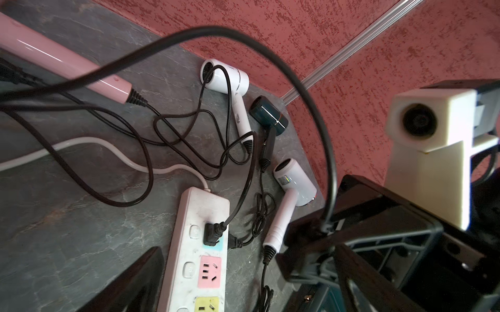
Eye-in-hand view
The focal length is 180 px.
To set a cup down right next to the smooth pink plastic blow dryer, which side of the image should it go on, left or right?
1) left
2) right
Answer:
1)
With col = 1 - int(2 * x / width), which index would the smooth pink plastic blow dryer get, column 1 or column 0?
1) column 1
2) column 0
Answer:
1)
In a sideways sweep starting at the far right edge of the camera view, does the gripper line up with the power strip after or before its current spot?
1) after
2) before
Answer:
1)
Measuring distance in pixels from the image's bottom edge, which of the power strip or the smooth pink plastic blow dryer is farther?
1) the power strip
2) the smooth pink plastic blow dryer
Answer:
2)
